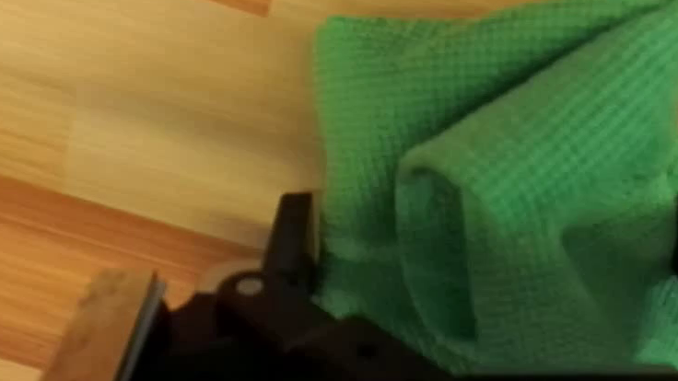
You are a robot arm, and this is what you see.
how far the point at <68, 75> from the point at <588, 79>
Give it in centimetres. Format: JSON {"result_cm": 11}
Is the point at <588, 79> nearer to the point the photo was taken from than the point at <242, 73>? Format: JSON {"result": true}
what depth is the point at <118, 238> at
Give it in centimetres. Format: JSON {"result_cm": 17}
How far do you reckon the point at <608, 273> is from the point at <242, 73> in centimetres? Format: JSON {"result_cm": 9}
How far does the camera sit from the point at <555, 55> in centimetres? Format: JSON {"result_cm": 13}
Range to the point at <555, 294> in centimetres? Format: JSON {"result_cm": 13}
